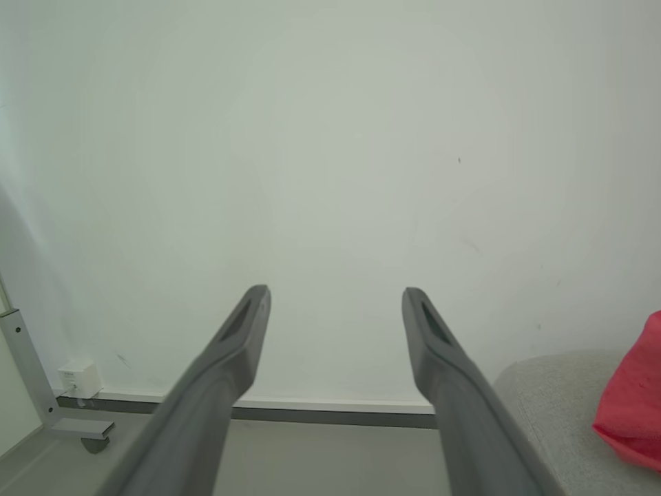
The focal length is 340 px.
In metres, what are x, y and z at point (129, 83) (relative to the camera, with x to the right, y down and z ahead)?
(-0.405, -0.331, 0.705)

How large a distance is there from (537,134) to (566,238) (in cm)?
19.1

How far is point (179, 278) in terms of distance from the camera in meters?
0.80

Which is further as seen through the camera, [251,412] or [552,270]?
[251,412]

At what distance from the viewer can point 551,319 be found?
0.64 m

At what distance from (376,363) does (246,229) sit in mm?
412

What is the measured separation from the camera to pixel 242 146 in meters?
0.69

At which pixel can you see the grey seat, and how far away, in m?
(541, 386), 0.378 m

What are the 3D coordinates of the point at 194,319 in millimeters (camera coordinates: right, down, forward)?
(-332, 175, 815)

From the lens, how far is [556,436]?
0.31 meters

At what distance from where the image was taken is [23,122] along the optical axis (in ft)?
2.56

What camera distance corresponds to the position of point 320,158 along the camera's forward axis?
662mm

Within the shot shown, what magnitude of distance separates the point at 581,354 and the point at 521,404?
0.12 meters

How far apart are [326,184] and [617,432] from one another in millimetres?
559

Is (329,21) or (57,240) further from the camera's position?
(57,240)

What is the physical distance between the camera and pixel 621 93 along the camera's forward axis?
0.53m

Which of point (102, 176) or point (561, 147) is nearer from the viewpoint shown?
point (561, 147)

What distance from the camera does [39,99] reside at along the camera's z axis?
75.6cm
